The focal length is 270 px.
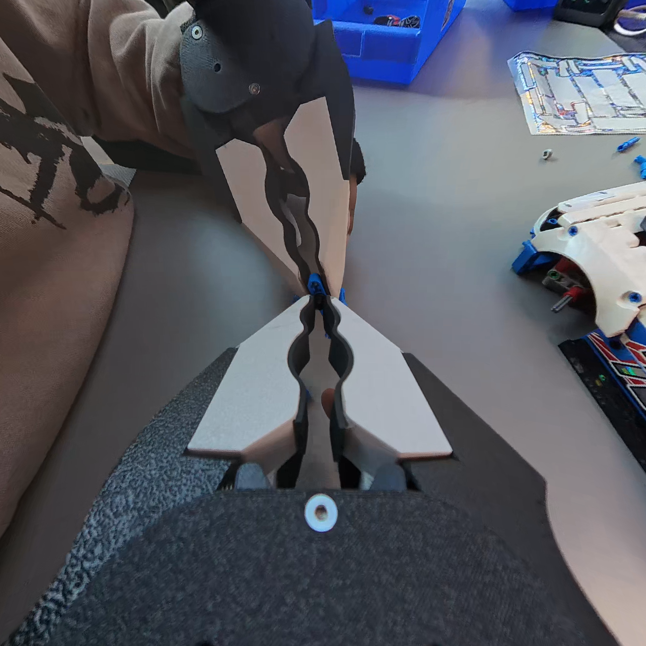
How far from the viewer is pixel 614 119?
272mm

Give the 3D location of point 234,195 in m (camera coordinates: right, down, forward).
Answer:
(-0.049, -0.070, 0.149)

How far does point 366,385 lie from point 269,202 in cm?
11.6

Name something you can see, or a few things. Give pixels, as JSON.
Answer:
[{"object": "dark pin", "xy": [317, 297]}]

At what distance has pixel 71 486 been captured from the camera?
0.155m

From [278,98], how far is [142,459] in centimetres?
16.6

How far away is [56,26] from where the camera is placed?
0.206m

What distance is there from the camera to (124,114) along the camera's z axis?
0.244 m

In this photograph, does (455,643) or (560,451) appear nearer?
(455,643)

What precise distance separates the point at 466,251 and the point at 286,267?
14.8 cm

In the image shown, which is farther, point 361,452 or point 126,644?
point 361,452

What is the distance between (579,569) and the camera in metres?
0.124

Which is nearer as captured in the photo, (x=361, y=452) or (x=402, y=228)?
(x=361, y=452)

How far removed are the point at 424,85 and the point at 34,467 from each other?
0.502m

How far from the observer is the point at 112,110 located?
0.800ft

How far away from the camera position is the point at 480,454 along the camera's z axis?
0.063 meters

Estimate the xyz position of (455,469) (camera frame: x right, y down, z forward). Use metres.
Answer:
(0.029, 0.032, 0.060)

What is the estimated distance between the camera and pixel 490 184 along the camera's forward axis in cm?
24.3
